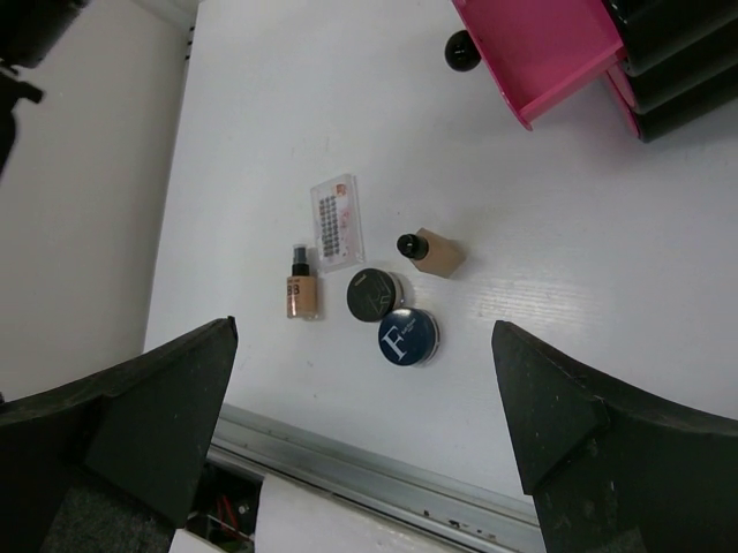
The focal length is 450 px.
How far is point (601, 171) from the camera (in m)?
0.420
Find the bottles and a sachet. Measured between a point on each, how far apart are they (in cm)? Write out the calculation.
Bottles: at (303, 288), depth ~ 56.5 cm
Sachet: at (337, 221), depth ~ 58.8 cm
Difference across the image ~ 9.5 cm
Depth difference = 58.8 - 56.5 = 2.3 cm
Total distance = sqrt(difference across the image**2 + depth difference**2) = sqrt(9.5**2 + 2.3**2) = 9.8 cm
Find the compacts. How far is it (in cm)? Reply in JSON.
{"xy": [375, 293], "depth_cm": 50.9}
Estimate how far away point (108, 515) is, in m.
0.083
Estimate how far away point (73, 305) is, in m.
0.744
